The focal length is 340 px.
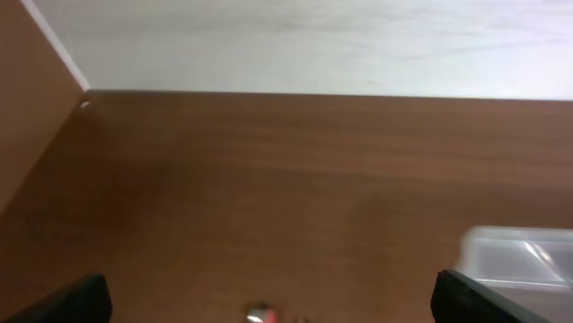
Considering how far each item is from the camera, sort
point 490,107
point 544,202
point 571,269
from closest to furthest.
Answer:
point 571,269, point 544,202, point 490,107

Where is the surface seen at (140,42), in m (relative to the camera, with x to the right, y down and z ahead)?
(-0.235, -0.191, 0.544)

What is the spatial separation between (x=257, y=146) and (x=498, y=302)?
1.479ft

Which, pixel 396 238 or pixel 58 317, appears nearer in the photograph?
pixel 58 317

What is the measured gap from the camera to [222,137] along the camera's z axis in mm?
531

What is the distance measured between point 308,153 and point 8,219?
448 mm

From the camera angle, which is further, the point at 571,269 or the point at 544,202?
the point at 544,202

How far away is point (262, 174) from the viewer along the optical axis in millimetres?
478

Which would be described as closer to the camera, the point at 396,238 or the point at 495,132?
the point at 396,238

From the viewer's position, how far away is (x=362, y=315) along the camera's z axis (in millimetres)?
353

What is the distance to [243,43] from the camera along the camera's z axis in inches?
20.24

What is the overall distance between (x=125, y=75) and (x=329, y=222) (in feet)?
1.481

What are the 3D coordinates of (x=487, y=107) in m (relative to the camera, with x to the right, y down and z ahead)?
(0.292, -0.079, 0.507)

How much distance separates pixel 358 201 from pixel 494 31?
0.272 m

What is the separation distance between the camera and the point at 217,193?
1.536ft

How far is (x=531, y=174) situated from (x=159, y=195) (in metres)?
0.487

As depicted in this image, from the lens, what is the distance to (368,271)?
38.0cm

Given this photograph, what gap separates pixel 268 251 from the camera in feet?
1.338

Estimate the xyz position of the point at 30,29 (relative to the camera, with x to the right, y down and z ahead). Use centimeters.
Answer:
(-41.2, -21.2, 53.4)

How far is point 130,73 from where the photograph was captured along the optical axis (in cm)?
60.3

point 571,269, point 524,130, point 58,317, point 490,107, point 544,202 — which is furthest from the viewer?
point 490,107

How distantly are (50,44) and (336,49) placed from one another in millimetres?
484

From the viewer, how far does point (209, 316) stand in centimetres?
36.9
